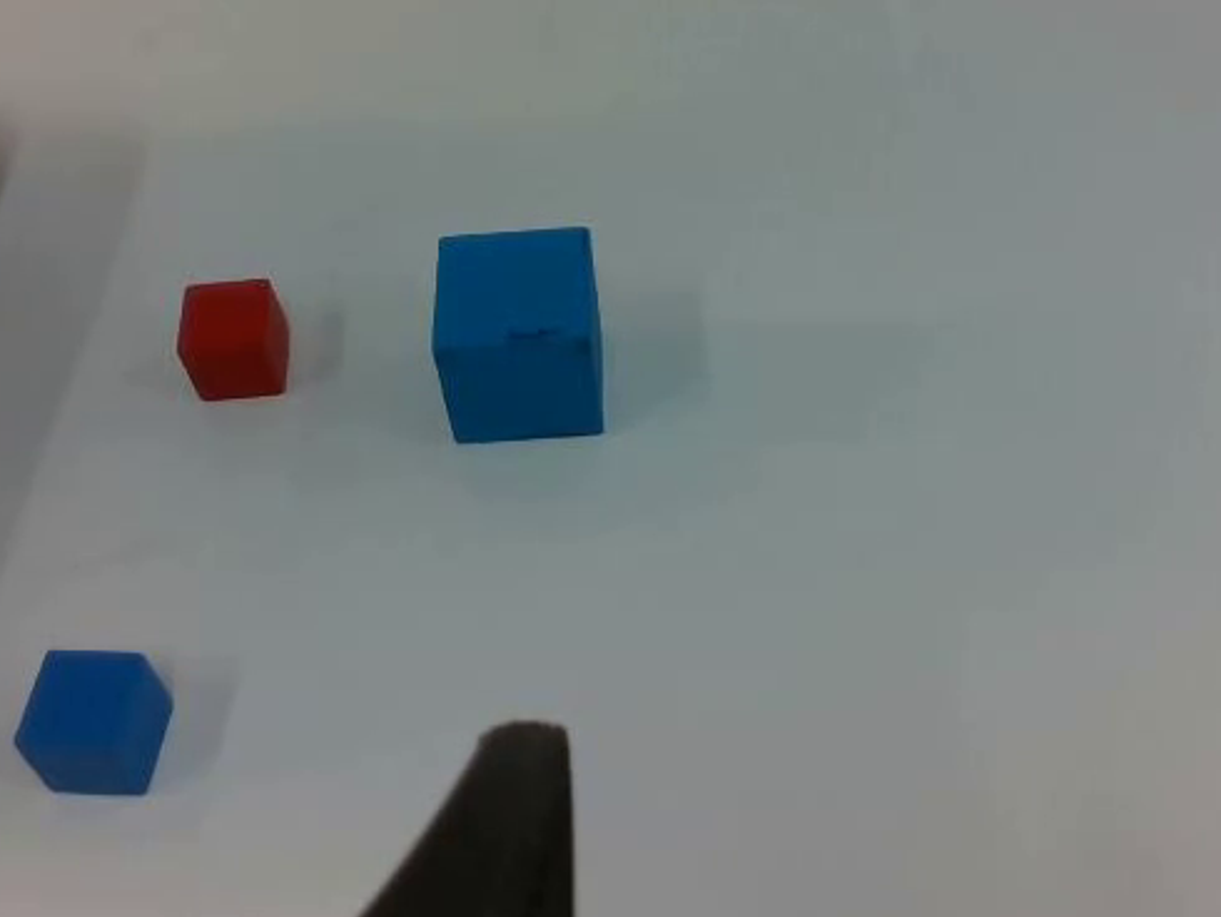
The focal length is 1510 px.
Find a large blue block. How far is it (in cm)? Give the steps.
Pixel: (517, 335)
Endpoints: (510, 233), (523, 439)
Apparent size = sqrt((523 - 510)^2 + (439 - 233)^2) = 206 px
True size ≈ 6.7 cm
Distance from the camera = focal length * true size / apparent size = 1510 * 6.7 / 206 = 49.1 cm
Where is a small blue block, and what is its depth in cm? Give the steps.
Pixel: (93, 721)
Endpoints: (22, 718), (169, 727)
Apparent size = sqrt((169 - 22)^2 + (727 - 718)^2) = 147 px
True size ≈ 4.0 cm
Distance from the camera = focal length * true size / apparent size = 1510 * 4.0 / 147 = 41.1 cm
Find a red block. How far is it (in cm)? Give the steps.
Pixel: (235, 337)
Endpoints: (234, 282), (234, 399)
Apparent size = 399 - 282 = 117 px
True size ≈ 4.0 cm
Distance from the camera = focal length * true size / apparent size = 1510 * 4.0 / 117 = 51.6 cm
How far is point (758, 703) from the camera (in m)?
0.433
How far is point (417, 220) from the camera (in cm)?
57.4
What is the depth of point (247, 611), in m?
0.465
